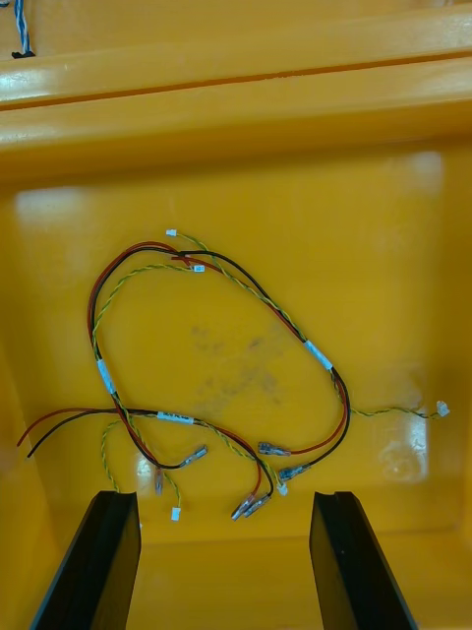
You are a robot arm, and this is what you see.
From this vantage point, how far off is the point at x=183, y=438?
10.3 in

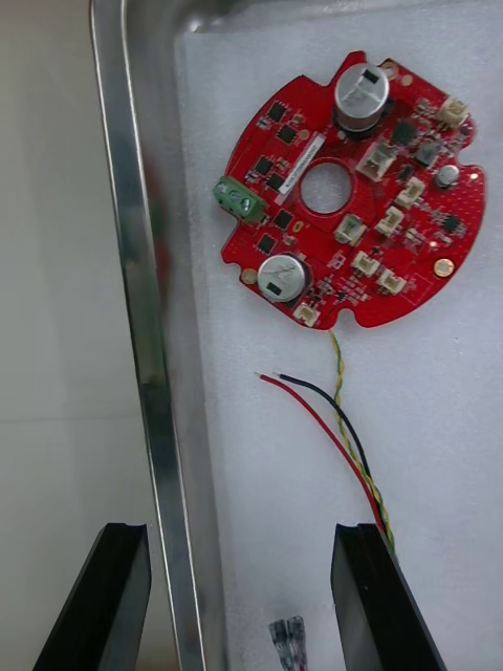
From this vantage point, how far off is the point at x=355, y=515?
7.1 in

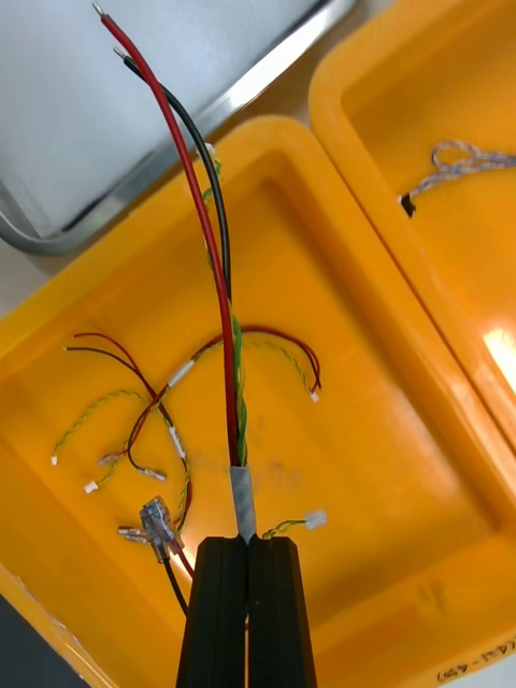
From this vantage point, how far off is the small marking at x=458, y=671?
10.3 in

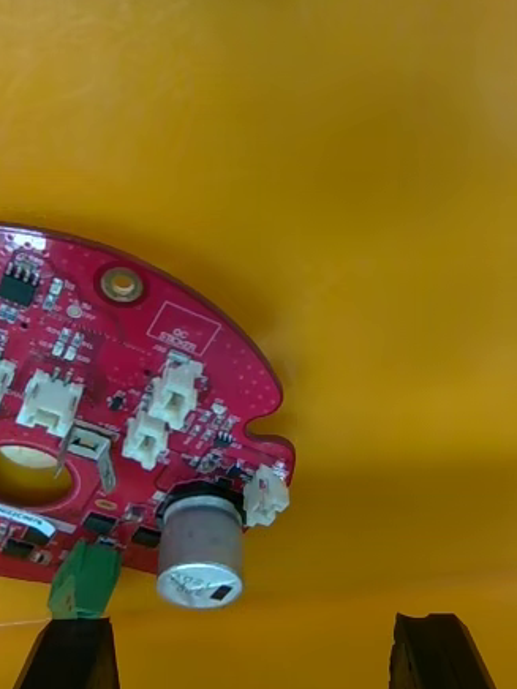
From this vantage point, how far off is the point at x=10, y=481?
4.8 in

